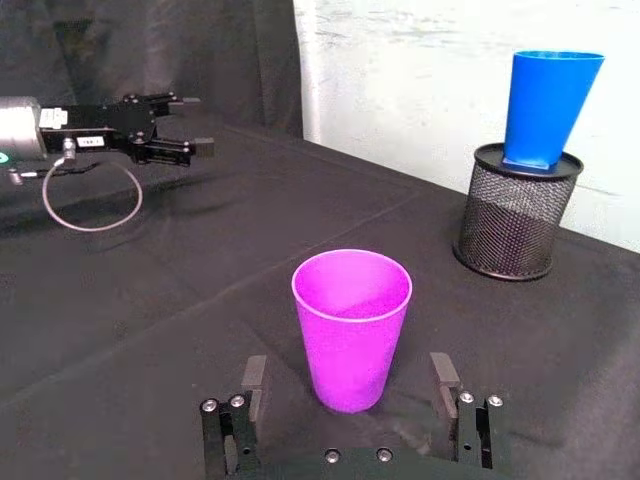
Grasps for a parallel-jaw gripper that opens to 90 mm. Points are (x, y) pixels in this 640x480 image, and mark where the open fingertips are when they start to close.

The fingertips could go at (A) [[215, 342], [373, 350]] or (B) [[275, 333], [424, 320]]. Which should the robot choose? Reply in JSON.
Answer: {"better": "B", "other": "finger_hits_object"}

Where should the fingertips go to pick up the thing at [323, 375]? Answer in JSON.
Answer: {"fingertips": [[275, 316], [425, 324]]}

